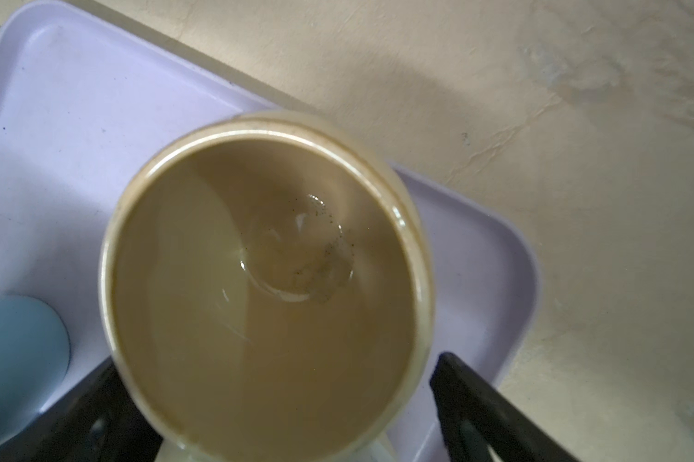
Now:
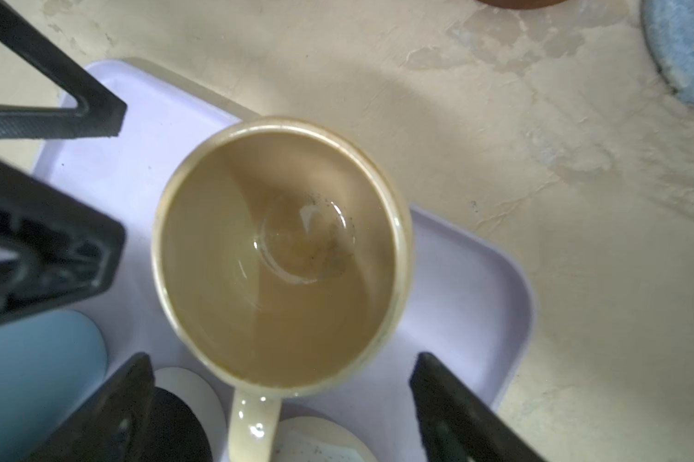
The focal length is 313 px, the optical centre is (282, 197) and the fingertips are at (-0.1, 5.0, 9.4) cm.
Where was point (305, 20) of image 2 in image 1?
out of view
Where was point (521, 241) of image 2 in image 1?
[518, 175]
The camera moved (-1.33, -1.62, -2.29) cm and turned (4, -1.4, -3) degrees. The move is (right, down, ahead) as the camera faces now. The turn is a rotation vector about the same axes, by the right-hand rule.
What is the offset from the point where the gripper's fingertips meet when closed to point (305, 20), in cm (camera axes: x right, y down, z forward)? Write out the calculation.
Match in image 1: out of view, so can't triangulate
Depth ≈ 19.9 cm
Right of the camera ≈ 1.4 cm
Down from the camera ≈ -10.6 cm
From the fingertips = (right, down, depth) − fingertips = (1.4, -10.6, 19.9) − (-0.1, 5.0, 9.4) = (1.5, -15.6, 10.5) cm
Between the fingers? no
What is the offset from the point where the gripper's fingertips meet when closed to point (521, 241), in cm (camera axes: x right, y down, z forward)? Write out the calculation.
Match in image 1: (518, 175)
Lens distortion: small, but non-square pixels can throw off triangulation
Depth ≈ 17.2 cm
Right of the camera = (x − centre x) × depth ÷ focal length = (521 − 282) × 17.2 ÷ 313 = 13.1 cm
Down from the camera = (y − centre y) × depth ÷ focal length = (241 − 197) × 17.2 ÷ 313 = 2.4 cm
From the fingertips = (right, down, depth) − fingertips = (13.1, 2.4, 17.2) − (-0.1, 5.0, 9.4) = (13.2, -2.6, 7.8) cm
Between the fingers? no
